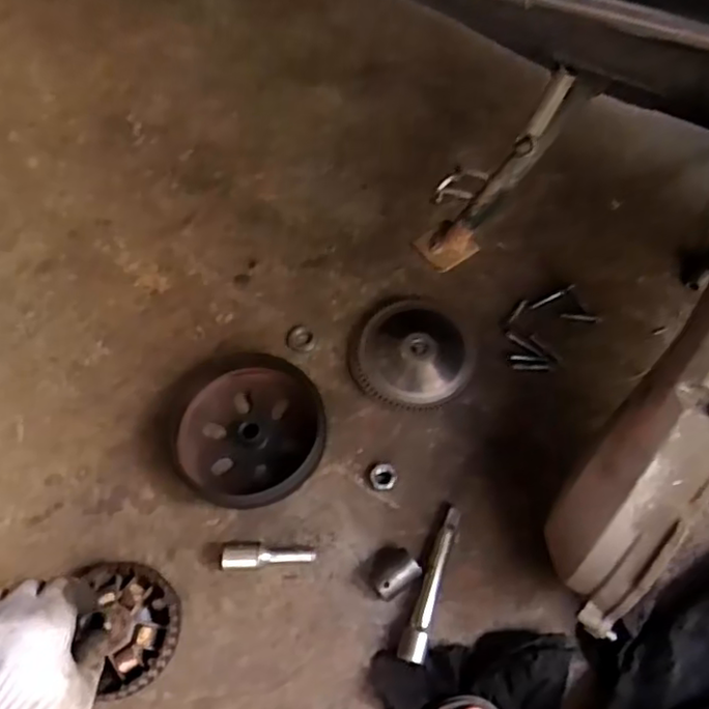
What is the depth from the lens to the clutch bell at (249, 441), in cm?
61.9
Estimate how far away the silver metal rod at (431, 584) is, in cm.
56.7
